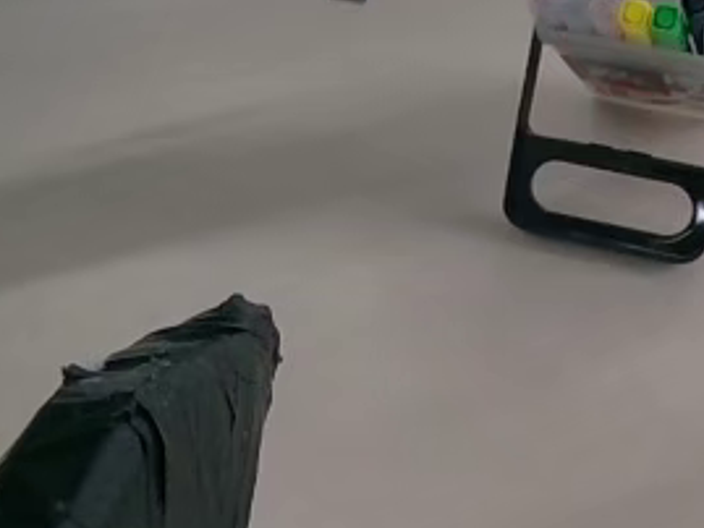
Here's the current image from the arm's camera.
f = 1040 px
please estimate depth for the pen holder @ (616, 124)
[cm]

39.0 centimeters.

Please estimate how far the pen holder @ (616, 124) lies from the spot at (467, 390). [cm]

13.8 centimeters.

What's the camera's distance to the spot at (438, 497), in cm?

28.4 centimeters.

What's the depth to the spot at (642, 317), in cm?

33.3 centimeters.

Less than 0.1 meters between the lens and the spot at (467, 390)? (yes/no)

No.

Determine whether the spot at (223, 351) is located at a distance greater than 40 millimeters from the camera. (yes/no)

Yes.

